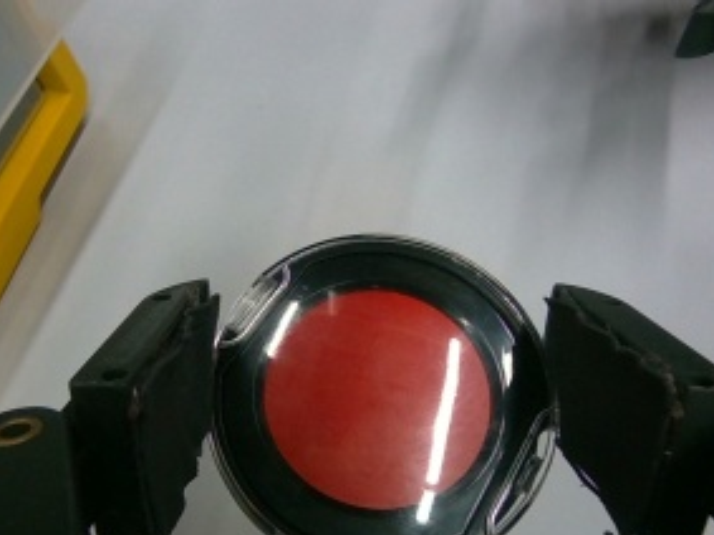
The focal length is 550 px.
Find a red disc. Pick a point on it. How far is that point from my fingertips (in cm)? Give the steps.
Where the fingertips would meet: at (374, 339), depth: about 11.4 cm
Red disc: at (377, 392), depth: about 8.5 cm
Ahead = object depth - fingertip depth = 8.5 - 11.4 = -2.9 cm
Right of the fingertips: about -0.2 cm
Down from the fingertips: about 0.6 cm
Straight-line distance = sqrt(ahead^2 + right^2 + down^2) = sqrt((-2.9)^2 + (-0.2)^2 + 0.6^2) = 3.0 cm
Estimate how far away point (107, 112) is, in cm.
30.2
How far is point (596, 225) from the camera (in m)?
0.257
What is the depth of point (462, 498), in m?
0.080
